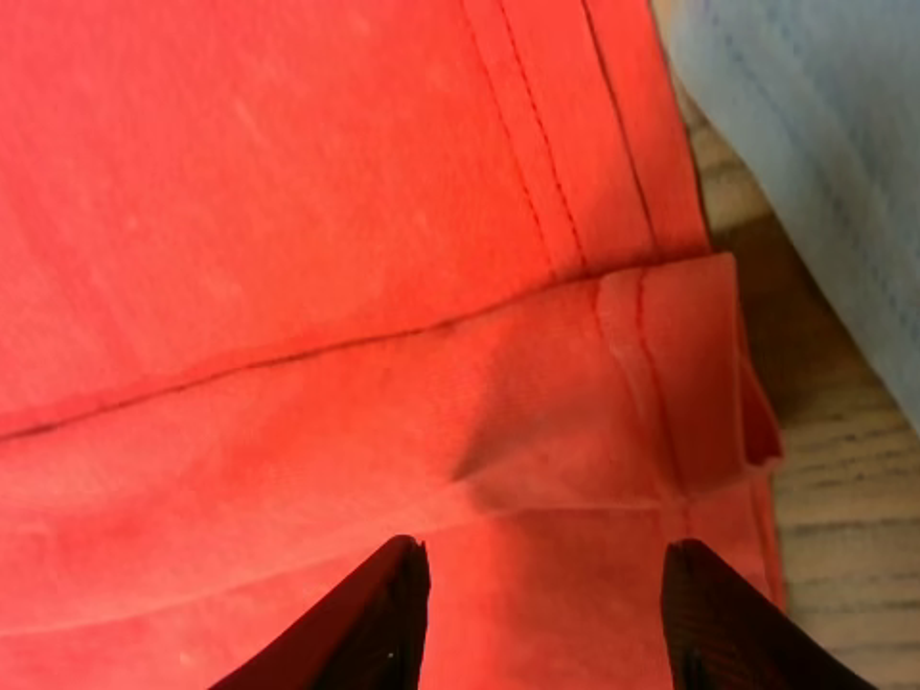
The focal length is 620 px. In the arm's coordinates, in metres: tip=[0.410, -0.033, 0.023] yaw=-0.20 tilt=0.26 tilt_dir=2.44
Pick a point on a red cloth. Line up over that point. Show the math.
Red cloth: pixel (276, 198)
Going straight down, the gripper lands at: (569, 497)
Offset right in the picture: about -0.062 m
Offset up in the picture: about 0.052 m
Picture right, in the arm's axes = (cos(yaw), sin(yaw)) = (cos(-0.20), sin(-0.20)) = (0.980, -0.199)
Picture up, in the arm's axes = (-sin(yaw), cos(yaw)) = (0.199, 0.980)
Move = offset right * picture right + offset up * picture up = -0.062 * (0.980, -0.199) + 0.052 * (0.199, 0.980) = (-0.050, 0.063) m
New position = tip + move = (0.410, -0.033) + (-0.050, 0.063) = (0.360, 0.030) m
Length of the move = sqrt((-0.050)^2 + 0.063^2) = 0.080 m
Lined up before the move (within 0.02 m)? 0.080 >= 0.02, so no
